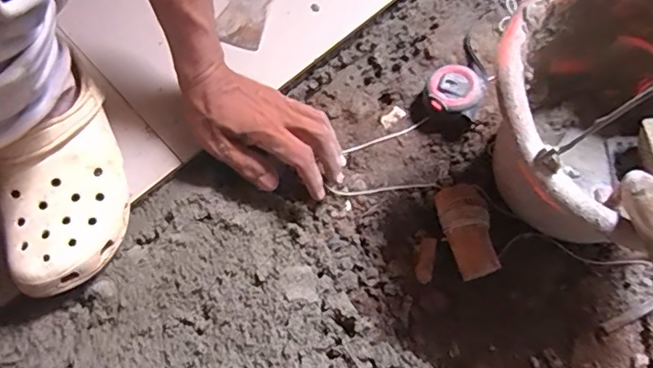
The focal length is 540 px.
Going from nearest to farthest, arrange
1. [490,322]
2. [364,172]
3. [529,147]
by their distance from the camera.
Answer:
[529,147]
[490,322]
[364,172]

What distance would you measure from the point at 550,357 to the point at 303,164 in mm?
294

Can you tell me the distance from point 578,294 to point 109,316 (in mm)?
446

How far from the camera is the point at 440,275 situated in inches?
20.99

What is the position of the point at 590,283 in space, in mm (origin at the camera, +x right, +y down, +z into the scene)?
(258, 98, 542)

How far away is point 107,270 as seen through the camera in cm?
48.2

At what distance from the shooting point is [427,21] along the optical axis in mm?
645

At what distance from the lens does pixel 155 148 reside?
20.62 inches

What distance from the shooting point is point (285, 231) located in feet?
1.733

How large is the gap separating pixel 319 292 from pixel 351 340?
0.168ft

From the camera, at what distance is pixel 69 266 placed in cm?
43.6

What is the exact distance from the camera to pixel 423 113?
0.614 m

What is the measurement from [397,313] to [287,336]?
0.114 meters

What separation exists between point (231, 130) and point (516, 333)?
32.9 centimetres

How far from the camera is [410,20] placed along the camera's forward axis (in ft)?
2.102

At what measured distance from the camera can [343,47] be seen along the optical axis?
1.999 ft

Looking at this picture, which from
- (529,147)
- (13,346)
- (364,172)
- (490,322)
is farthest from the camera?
(364,172)

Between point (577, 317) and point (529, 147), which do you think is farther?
point (577, 317)

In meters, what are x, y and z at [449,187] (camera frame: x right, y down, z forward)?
(0.127, 0.004, 0.574)

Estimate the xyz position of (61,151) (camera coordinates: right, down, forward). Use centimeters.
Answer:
(-23.2, -2.8, 46.0)

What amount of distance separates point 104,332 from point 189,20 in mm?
283

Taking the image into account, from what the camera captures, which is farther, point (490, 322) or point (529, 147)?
point (490, 322)
